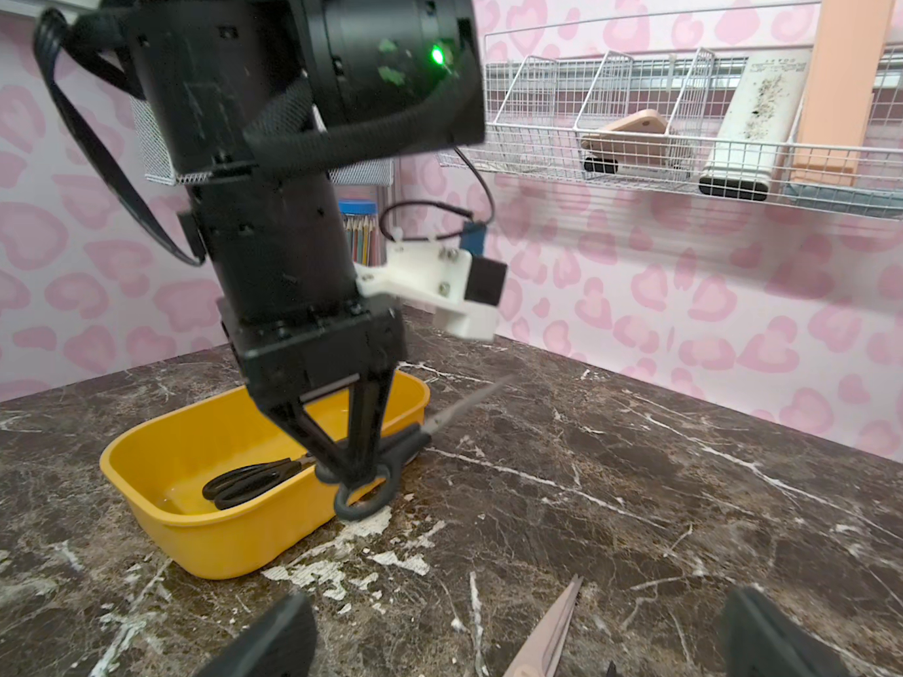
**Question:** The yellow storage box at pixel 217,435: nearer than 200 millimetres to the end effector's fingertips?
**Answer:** no

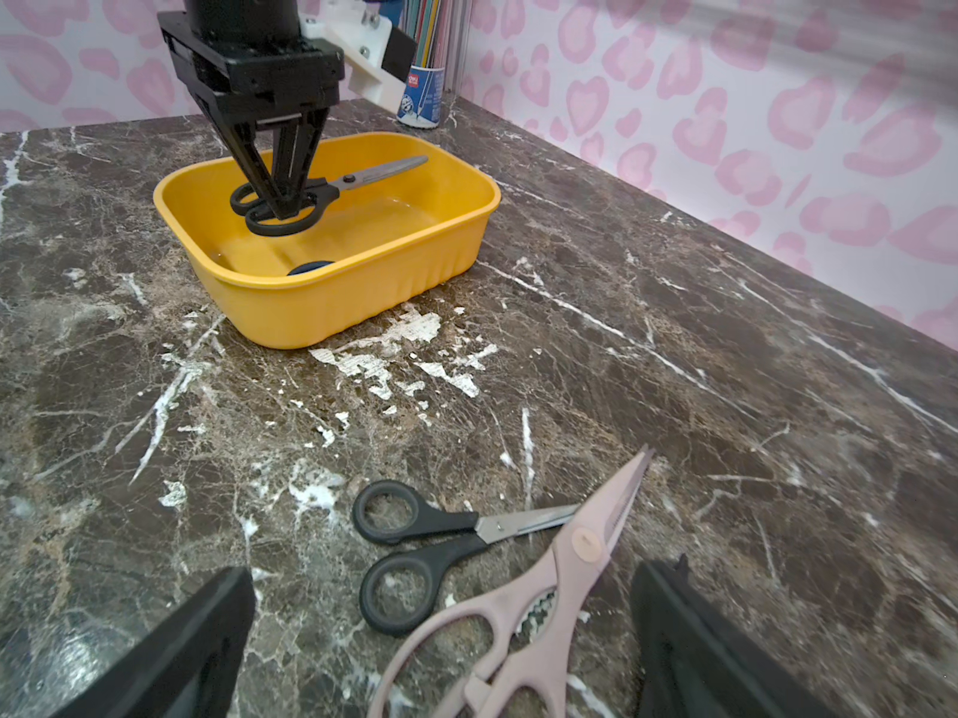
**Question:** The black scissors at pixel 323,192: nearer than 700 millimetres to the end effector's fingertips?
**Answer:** yes

